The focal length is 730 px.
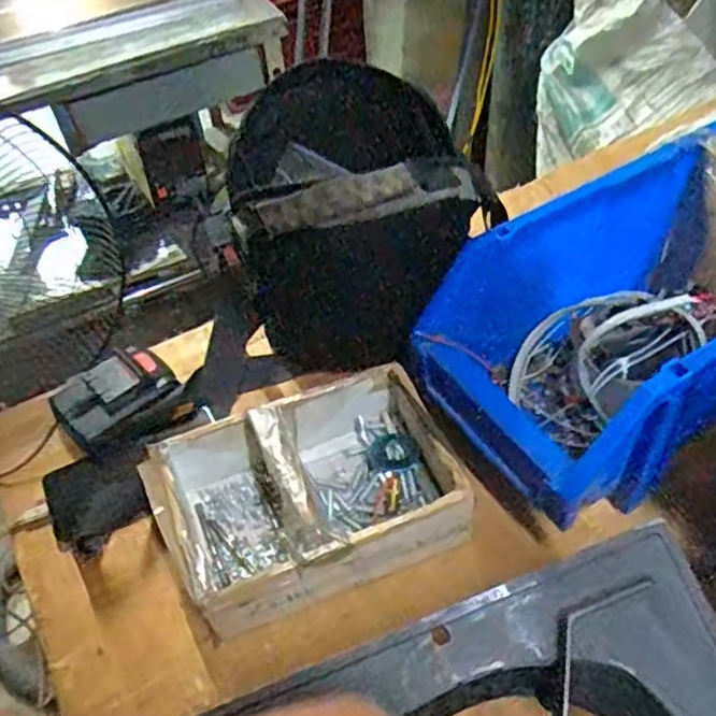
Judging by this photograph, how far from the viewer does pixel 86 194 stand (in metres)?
2.002

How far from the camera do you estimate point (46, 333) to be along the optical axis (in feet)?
5.962

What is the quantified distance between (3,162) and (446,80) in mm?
1083

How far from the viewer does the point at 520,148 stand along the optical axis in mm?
1714

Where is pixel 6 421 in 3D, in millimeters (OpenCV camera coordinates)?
(-347, 63, 721)

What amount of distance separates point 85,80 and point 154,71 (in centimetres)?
12.9

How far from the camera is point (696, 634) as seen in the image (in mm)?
413

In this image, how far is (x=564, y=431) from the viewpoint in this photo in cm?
65.6

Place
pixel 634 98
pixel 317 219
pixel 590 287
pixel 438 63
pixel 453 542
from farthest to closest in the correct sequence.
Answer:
pixel 438 63 > pixel 634 98 > pixel 590 287 > pixel 453 542 > pixel 317 219

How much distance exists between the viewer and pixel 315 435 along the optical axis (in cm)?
66.9

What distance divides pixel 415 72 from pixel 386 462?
1.418 m

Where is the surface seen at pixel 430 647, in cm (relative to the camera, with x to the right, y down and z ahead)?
(4.0, 16.1, 40.6)

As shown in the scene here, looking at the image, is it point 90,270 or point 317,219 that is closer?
point 317,219

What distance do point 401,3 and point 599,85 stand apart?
0.706 m

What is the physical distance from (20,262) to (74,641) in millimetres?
1491

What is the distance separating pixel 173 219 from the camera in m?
1.932

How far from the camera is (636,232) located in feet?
2.260

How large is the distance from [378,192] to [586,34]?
994 millimetres

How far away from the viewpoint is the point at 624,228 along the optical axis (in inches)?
26.59

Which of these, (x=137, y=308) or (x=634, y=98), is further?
(x=137, y=308)

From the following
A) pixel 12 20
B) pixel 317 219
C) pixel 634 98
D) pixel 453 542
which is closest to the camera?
pixel 317 219

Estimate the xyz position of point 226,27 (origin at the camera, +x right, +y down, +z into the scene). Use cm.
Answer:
(-24.9, -62.5, 138.0)

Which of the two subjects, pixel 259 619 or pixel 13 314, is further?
pixel 13 314
